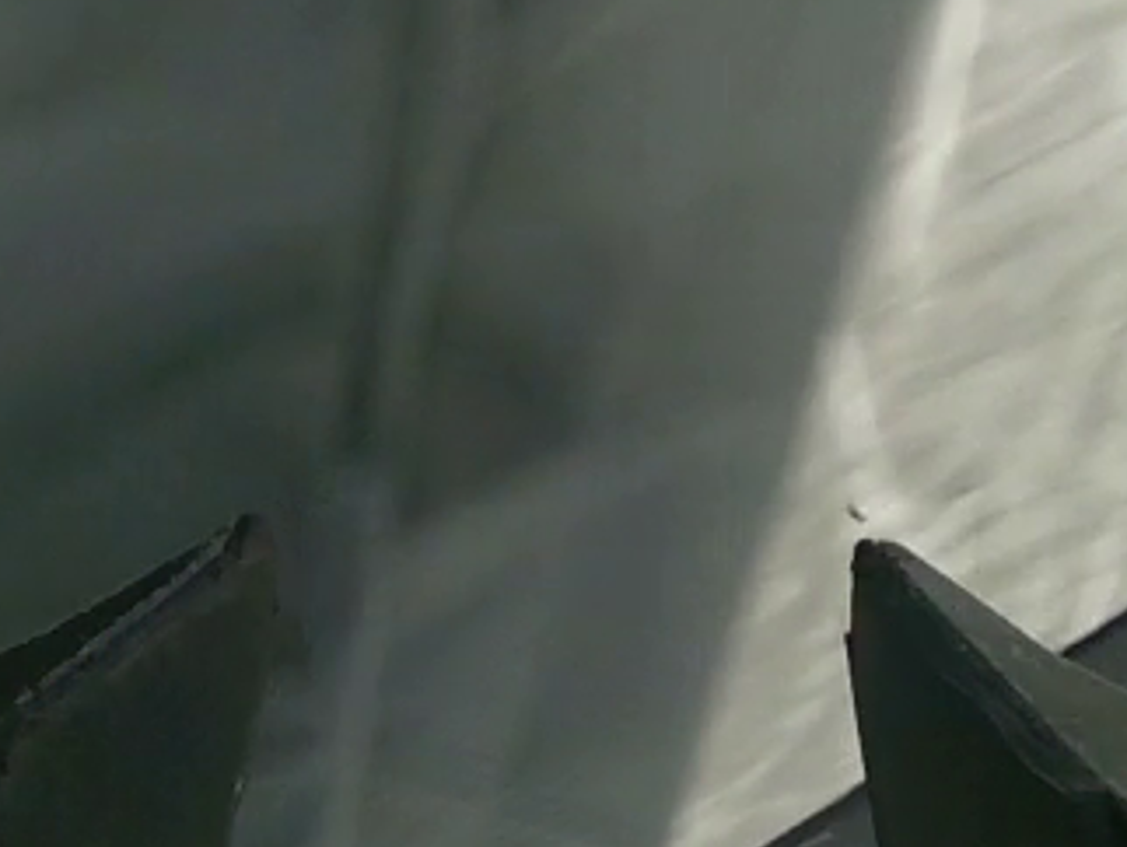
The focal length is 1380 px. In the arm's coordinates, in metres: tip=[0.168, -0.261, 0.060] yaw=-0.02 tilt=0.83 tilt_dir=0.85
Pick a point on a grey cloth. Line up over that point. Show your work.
Grey cloth: at (152, 43)
Going straight down, the gripper lands at: (362, 446)
Gap right in the image ≈ -0.025 m
Gap up in the image ≈ 0.055 m
Image right, in the arm's axes = (cos(yaw), sin(yaw)) = (cos(-0.02), sin(-0.02)) = (1.000, -0.020)
Image up, in the arm's axes = (-sin(yaw), cos(yaw)) = (0.020, 1.000)
Move = gap right × image right + gap up × image up = -0.025 × (1.000, -0.020) + 0.055 × (0.020, 1.000) = (-0.024, 0.056) m
Goal = tip + move = (0.168, -0.261) + (-0.024, 0.056) = (0.144, -0.205) m
Length of the move = √((-0.024)² + 0.056²) = 0.061 m
Lined up before the move (within 0.02 m)? 0.061 ≥ 0.02, so no
